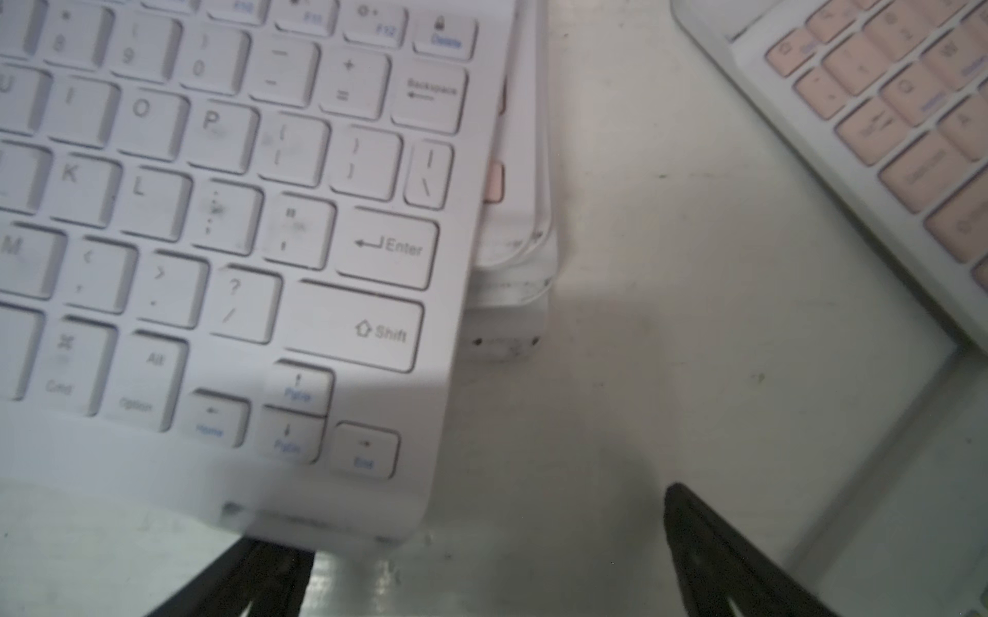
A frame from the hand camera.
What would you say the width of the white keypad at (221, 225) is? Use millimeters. 18 millimeters or so.
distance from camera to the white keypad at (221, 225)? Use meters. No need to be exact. Its depth is about 0.09 meters.
